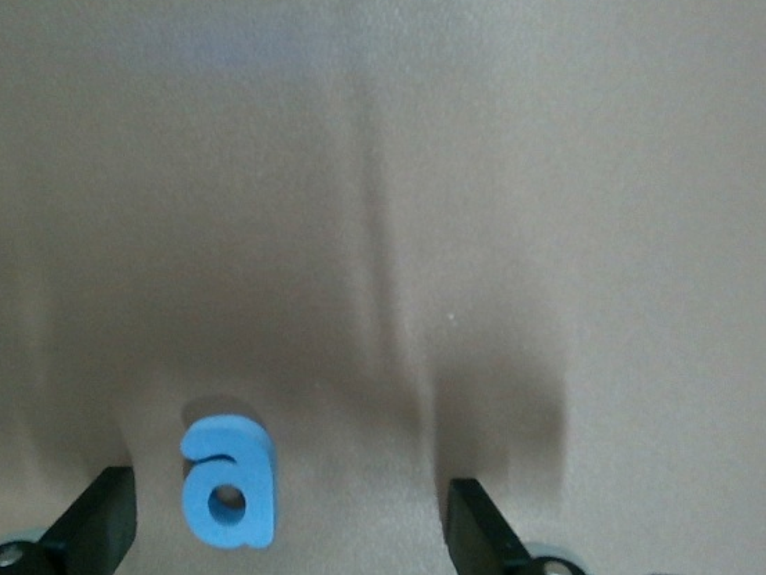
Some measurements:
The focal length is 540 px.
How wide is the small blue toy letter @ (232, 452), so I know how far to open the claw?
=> 0.9 inches
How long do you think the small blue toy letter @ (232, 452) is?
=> 1.3 inches, roughly.
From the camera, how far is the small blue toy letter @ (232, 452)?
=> Its depth is about 5.3 inches.
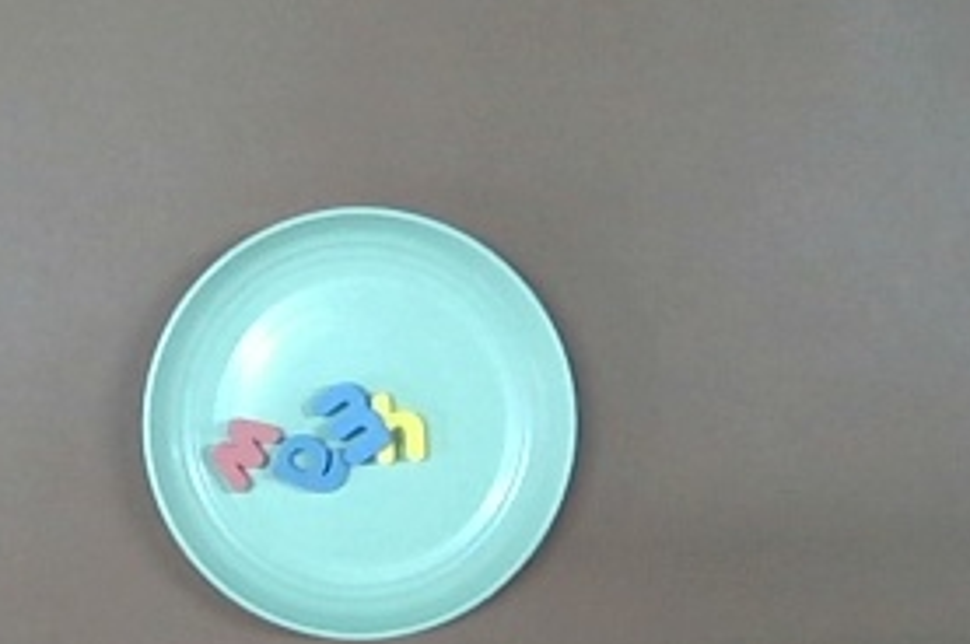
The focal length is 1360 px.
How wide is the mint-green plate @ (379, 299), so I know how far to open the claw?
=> 7.9 inches
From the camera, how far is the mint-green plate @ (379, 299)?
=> Its depth is about 25.3 inches.
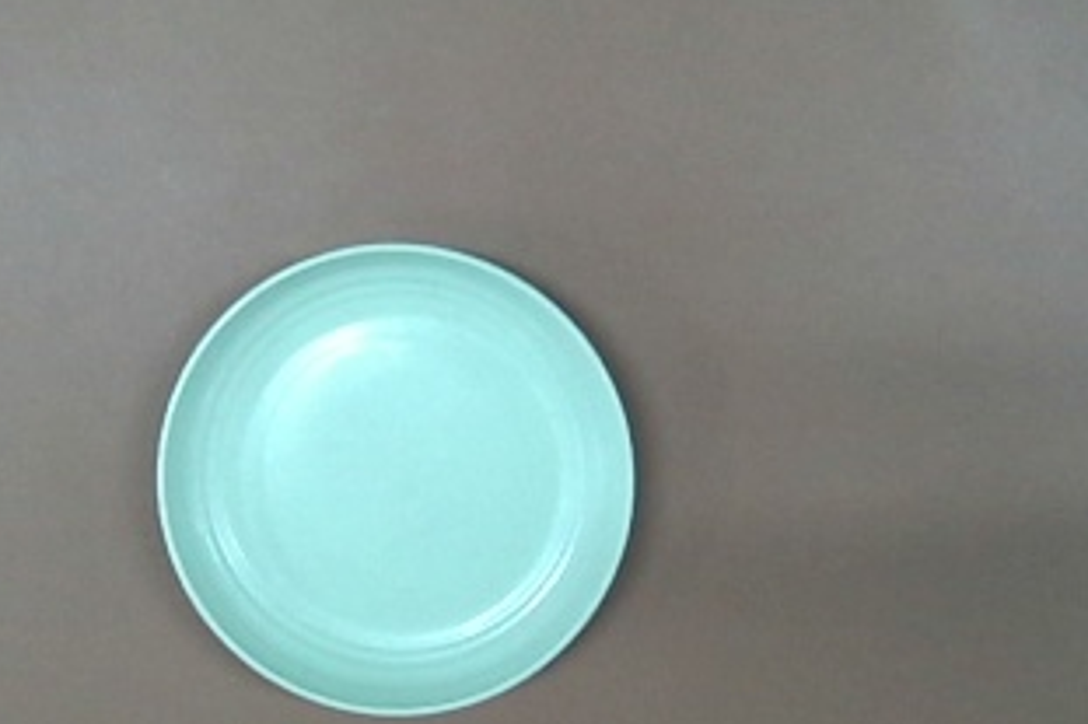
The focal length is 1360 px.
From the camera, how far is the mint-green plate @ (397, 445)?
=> Its depth is about 23.1 inches.
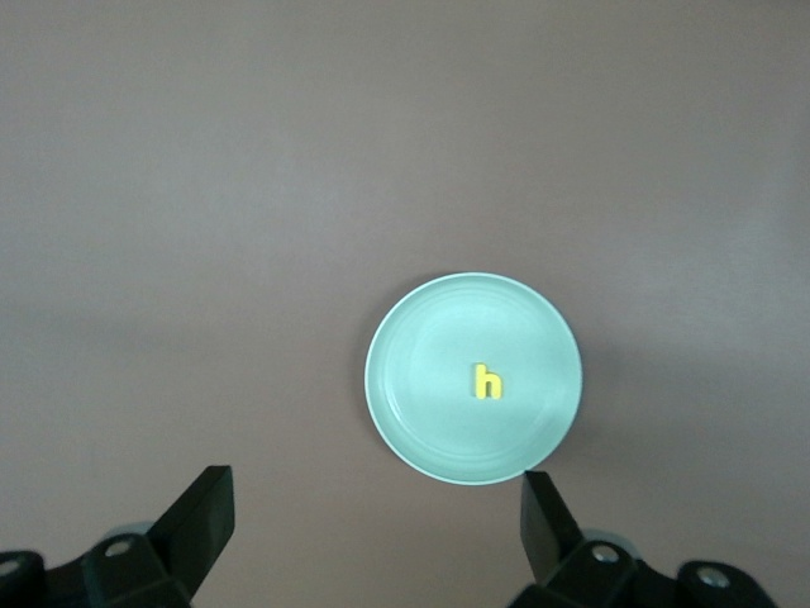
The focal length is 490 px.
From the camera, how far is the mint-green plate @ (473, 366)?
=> Its depth is about 18.7 inches.
